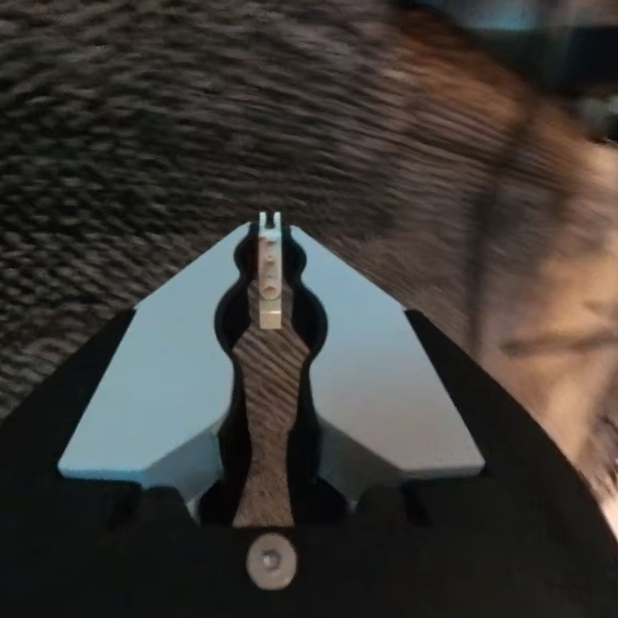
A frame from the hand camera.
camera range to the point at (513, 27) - 337 mm.
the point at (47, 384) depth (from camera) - 75 mm.
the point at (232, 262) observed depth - 110 mm.
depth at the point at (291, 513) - 402 mm.
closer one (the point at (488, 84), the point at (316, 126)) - The point at (316, 126).
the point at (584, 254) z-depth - 851 mm.
